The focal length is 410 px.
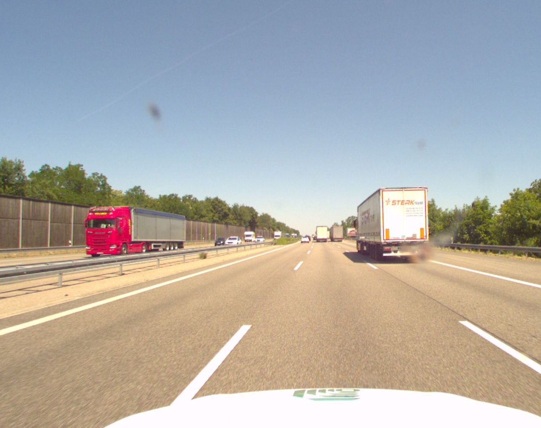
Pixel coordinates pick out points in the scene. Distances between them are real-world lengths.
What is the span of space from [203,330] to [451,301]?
18.0 ft

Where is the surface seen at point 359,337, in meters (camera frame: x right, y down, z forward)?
(1.34, 1.81, 5.92)

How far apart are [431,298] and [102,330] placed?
271 inches

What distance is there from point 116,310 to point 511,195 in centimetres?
3793

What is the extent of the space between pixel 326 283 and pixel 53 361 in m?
8.68

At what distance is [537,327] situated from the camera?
5.99m

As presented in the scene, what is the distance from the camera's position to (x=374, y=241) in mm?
24251

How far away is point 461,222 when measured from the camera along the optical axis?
144ft

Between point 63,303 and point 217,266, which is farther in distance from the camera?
point 217,266

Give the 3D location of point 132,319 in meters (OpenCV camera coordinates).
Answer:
(-2.51, 1.96, 7.99)

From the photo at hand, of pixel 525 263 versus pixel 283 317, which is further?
pixel 525 263

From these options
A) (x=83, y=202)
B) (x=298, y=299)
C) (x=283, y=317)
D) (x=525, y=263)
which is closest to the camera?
(x=283, y=317)

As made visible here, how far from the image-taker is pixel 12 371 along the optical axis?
16.7 feet

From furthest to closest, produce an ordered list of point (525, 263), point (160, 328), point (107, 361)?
point (525, 263) > point (160, 328) > point (107, 361)

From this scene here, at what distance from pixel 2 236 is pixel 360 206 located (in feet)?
103

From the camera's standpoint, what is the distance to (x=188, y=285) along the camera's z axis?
1332cm

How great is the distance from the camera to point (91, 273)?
716 inches

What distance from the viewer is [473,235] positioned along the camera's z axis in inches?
1660

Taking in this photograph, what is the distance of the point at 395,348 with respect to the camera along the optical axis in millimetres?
5262

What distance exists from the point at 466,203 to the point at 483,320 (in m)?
44.6

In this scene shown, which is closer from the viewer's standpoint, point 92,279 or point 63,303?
point 63,303

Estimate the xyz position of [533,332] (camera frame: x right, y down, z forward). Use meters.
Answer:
(3.99, 1.76, 5.71)

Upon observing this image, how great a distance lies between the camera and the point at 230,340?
608 cm
